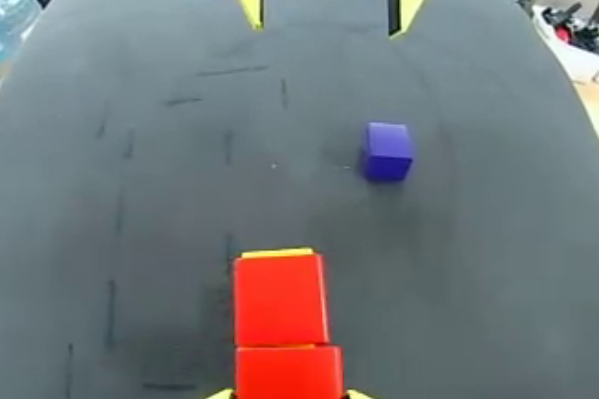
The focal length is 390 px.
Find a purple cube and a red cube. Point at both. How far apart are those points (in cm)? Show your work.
Purple cube: pixel (387, 163), depth ≈ 26.2 cm
Red cube: pixel (290, 388), depth ≈ 10.2 cm
Gap across the image ≈ 12.1 cm
Depth gap = 26.2 − 10.2 = 16.0 cm
Distance = √(gap across the image² + depth gap²) = √(12.1² + 16.0²) = 20.1 cm
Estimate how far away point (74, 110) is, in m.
0.316
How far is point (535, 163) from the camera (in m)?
0.289
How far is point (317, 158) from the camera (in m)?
0.288
